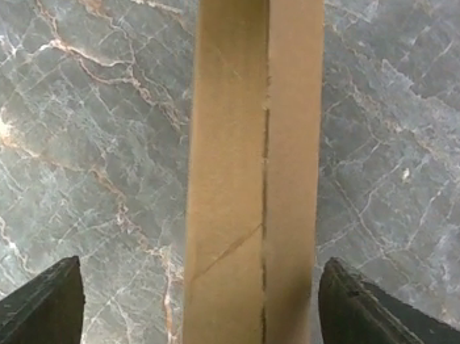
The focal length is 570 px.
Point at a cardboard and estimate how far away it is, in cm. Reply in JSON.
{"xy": [260, 13], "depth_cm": 14.6}
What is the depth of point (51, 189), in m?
0.278
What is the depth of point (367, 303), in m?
0.108
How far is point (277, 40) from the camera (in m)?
0.149
